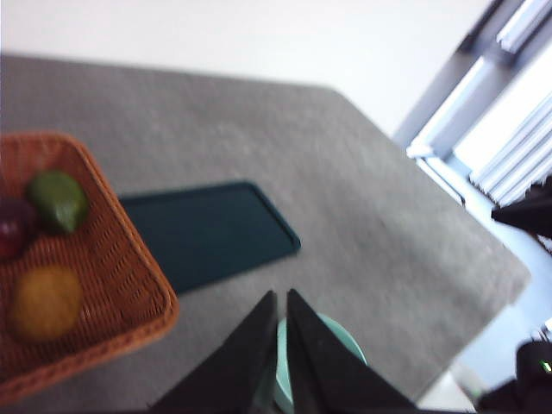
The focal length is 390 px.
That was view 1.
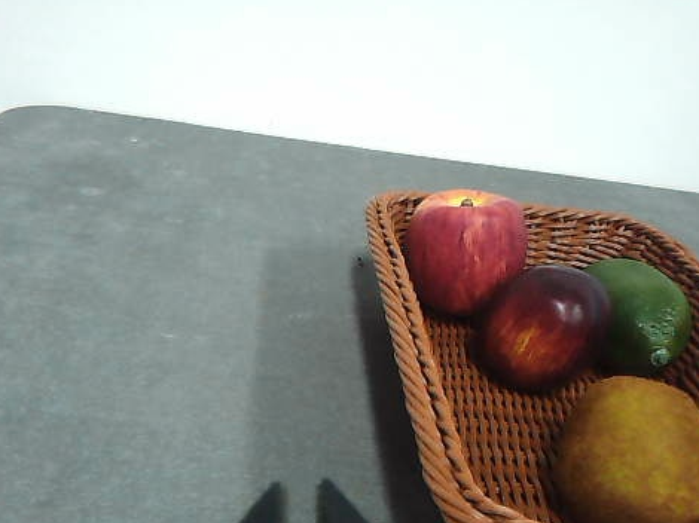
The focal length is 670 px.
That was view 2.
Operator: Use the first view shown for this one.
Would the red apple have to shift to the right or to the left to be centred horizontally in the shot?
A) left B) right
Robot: B
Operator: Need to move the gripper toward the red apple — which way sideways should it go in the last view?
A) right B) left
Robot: A
